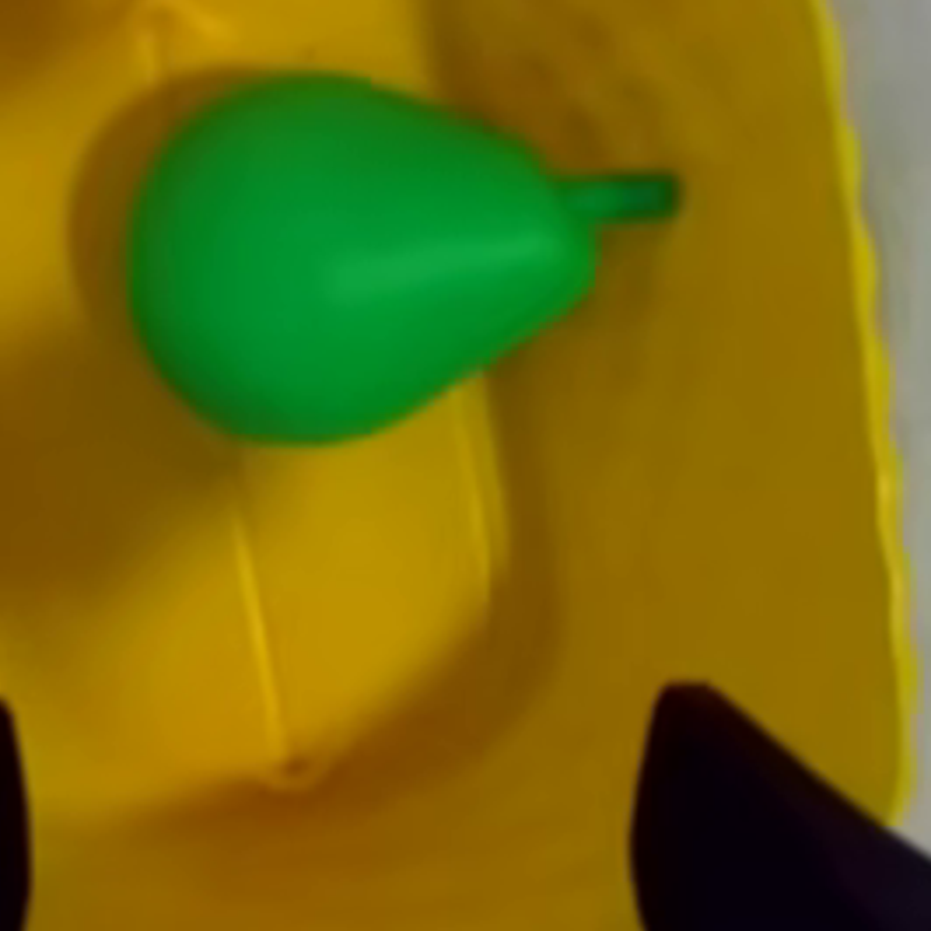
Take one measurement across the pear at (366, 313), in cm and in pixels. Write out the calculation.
Real span ~ 6.4 cm
Edges: (325, 444), (435, 101)
Span in the image = sqrt((435 - 325)**2 + (444 - 101)**2) = 360 px
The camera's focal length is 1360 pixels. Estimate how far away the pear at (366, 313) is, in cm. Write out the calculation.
Depth = focal length * real span / span in the image = 1360 * 6.4 / 360 = 24.2 cm
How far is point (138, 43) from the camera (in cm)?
26.6
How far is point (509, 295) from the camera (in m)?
0.228
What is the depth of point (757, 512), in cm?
21.4
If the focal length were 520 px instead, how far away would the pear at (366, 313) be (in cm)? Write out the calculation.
Depth = focal length * real span / span in the image = 520 * 6.4 / 360 = 9.2 cm
